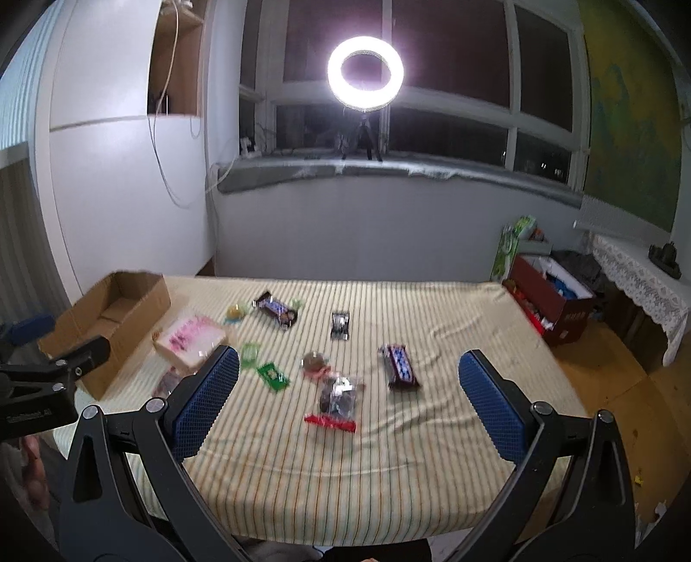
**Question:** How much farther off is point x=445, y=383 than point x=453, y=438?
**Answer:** About 6.9 centimetres.

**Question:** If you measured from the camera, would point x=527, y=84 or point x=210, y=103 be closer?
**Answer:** Point x=210, y=103.

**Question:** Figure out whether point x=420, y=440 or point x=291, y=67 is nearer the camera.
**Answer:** Point x=420, y=440.

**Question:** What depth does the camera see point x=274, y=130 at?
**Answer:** About 138.7 centimetres.

